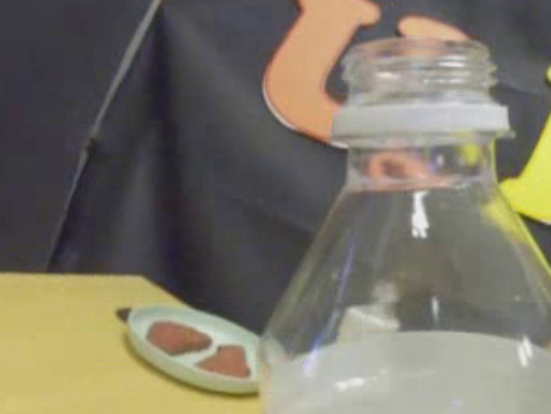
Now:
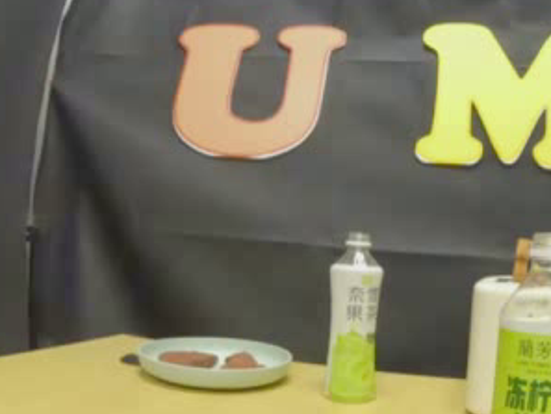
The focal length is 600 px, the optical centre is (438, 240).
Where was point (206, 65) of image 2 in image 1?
[316, 31]
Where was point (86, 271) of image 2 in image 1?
[132, 200]
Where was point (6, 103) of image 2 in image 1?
[105, 16]
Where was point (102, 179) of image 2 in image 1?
[173, 120]
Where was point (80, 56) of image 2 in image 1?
out of view
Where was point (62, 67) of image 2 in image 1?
out of view
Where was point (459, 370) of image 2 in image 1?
out of view
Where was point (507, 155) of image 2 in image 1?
out of view
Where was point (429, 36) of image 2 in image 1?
out of view
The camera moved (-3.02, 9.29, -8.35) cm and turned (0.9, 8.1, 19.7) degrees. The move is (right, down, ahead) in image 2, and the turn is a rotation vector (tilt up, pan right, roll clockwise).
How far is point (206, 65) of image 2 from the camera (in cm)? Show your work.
Same point in image 1: (316, 31)
Lens distortion: too large to triangulate
Depth: about 98.4 cm
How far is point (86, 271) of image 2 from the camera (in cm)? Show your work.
Same point in image 1: (132, 200)
Lens distortion: too large to triangulate
Depth: about 95.0 cm
